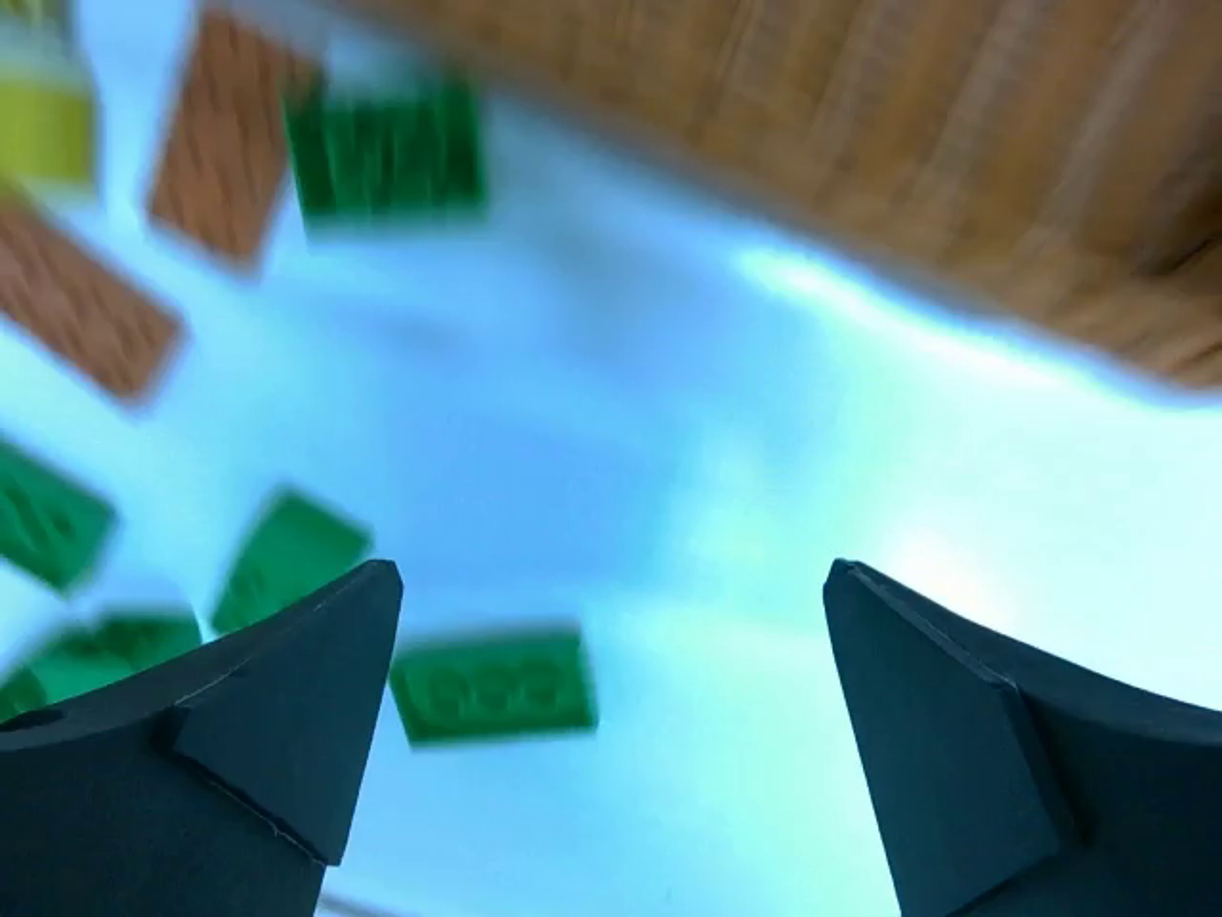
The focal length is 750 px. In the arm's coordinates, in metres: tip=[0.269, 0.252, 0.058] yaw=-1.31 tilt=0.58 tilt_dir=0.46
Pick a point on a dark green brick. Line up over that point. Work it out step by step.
Dark green brick: pixel (52, 524)
Spot straight below the gripper: (646, 469)
Offset right in the image: about -0.192 m
Offset up in the image: about -0.021 m
Image right, in the arm's axes = (cos(yaw), sin(yaw)) = (cos(-1.31), sin(-1.31)) = (0.258, -0.966)
Image up, in the arm's axes = (-sin(yaw), cos(yaw)) = (0.966, 0.258)
Move = offset right * image right + offset up * image up = -0.192 * (0.258, -0.966) + (-0.021) * (0.966, 0.258) = (-0.070, 0.180) m
Target = tip + move = (0.269, 0.252) + (-0.070, 0.180) = (0.199, 0.432) m
Distance to move = sqrt((-0.070)^2 + 0.180^2) = 0.193 m
Lined up already (within 0.02 m)? 0.193 >= 0.02, so no
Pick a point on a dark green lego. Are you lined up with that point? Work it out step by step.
Dark green lego: pixel (506, 686)
Spot straight below the gripper: (646, 469)
Offset right in the image: about -0.046 m
Offset up in the image: about -0.074 m
Image right, in the arm's axes = (cos(yaw), sin(yaw)) = (cos(-1.31), sin(-1.31)) = (0.258, -0.966)
Image up, in the arm's axes = (-sin(yaw), cos(yaw)) = (0.966, 0.258)
Move = offset right * image right + offset up * image up = -0.046 * (0.258, -0.966) + (-0.074) * (0.966, 0.258) = (-0.083, 0.025) m
Target = tip + move = (0.269, 0.252) + (-0.083, 0.025) = (0.186, 0.277) m
Distance to move = sqrt((-0.083)^2 + 0.025^2) = 0.087 m
Lined up (within 0.02 m)? 0.087 >= 0.02, so no
